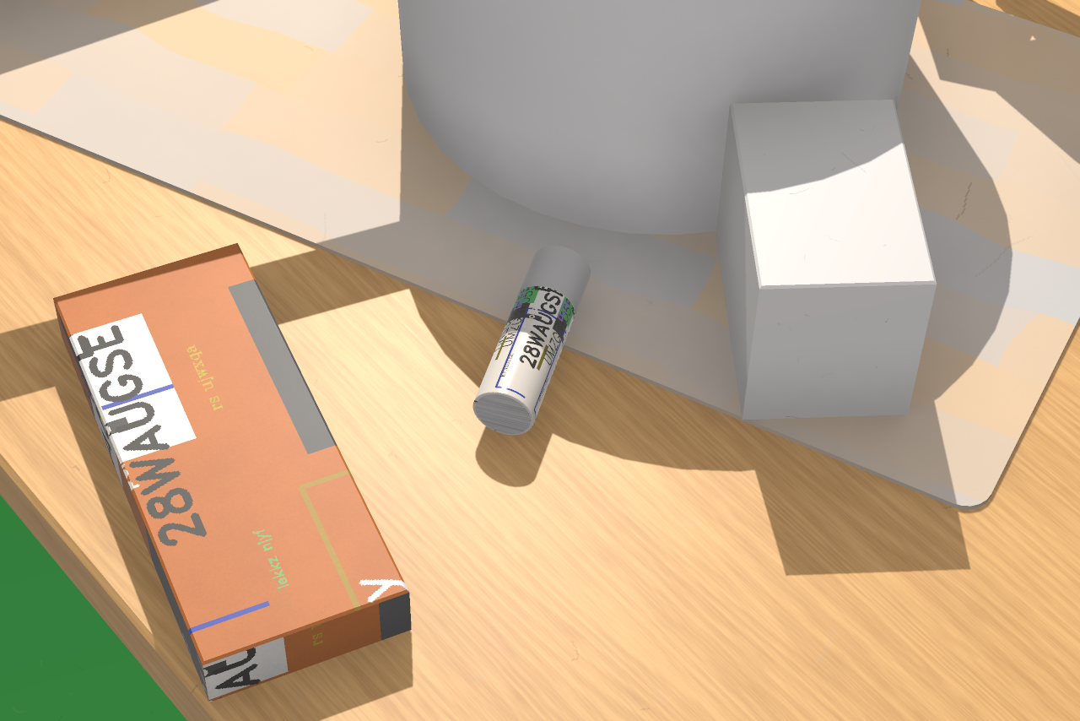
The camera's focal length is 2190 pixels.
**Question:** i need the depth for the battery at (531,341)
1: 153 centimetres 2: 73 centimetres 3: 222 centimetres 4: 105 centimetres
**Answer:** 2: 73 centimetres

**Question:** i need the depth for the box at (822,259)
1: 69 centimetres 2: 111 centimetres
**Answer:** 1: 69 centimetres

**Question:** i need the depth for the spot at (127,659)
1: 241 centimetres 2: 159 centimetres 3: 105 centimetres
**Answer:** 2: 159 centimetres

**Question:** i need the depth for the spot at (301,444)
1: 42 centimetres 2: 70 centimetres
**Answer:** 2: 70 centimetres

